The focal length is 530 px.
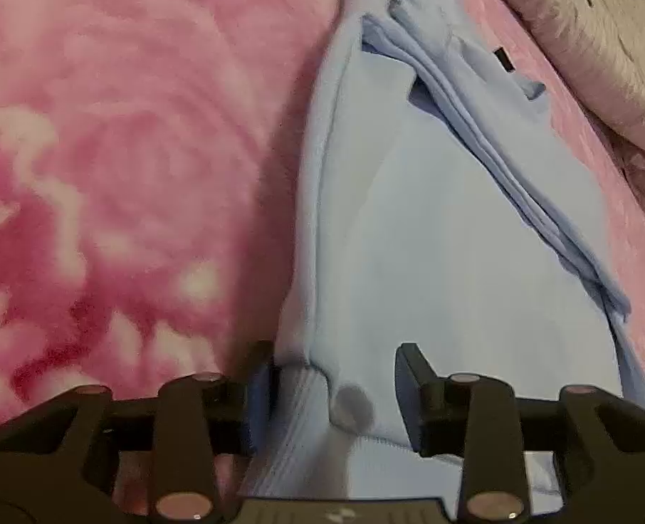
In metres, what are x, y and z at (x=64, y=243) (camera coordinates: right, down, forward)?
(-0.067, -0.004, 0.126)

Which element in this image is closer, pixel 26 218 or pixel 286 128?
pixel 26 218

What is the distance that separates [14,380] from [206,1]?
0.578 ft

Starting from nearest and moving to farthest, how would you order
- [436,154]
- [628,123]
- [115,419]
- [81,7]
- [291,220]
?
[115,419]
[81,7]
[291,220]
[436,154]
[628,123]

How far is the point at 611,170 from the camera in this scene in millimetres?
900

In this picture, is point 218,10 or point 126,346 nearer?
point 126,346

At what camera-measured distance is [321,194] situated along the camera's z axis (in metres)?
0.180

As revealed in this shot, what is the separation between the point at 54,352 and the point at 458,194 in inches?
9.74

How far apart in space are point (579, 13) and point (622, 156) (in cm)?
37.8

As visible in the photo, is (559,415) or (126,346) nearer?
(559,415)

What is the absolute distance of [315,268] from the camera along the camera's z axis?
0.162 metres

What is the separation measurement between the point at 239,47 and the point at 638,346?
614mm

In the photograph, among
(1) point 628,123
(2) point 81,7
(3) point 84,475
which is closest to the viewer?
(3) point 84,475

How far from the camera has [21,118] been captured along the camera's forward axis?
0.412 ft

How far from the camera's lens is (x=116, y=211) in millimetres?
141

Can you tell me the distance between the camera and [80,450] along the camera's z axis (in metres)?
0.072

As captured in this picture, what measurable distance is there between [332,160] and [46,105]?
10.4 cm

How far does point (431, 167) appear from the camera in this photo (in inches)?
11.63

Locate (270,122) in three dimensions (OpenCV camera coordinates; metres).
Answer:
(-0.021, -0.056, 0.210)

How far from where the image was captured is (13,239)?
115 millimetres

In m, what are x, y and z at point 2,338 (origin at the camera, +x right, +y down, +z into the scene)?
(-0.073, 0.018, 0.105)

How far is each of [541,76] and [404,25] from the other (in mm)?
500

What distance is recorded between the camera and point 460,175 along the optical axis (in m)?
0.321
